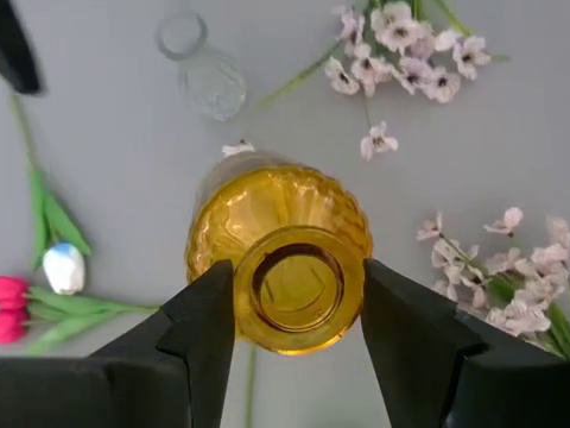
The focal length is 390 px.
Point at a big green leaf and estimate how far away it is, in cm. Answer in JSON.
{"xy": [62, 225], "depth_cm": 37.4}
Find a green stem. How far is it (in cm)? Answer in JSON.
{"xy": [466, 31], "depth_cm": 33.5}
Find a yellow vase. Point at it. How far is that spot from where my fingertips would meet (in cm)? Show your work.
Where the fingertips would meet: at (297, 285), depth: about 11.0 cm
Yellow vase: at (278, 218), depth: about 10.9 cm
Forward = object depth - fingertip depth = 10.9 - 11.0 = -0.1 cm
Right of the fingertips: about -0.5 cm
Down from the fingertips: about -1.9 cm
Distance = sqrt(forward^2 + right^2 + down^2) = sqrt((-0.1)^2 + (-0.5)^2 + (-1.9)^2) = 2.0 cm
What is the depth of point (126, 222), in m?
0.379
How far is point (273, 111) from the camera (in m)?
0.367
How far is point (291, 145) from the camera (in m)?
0.360
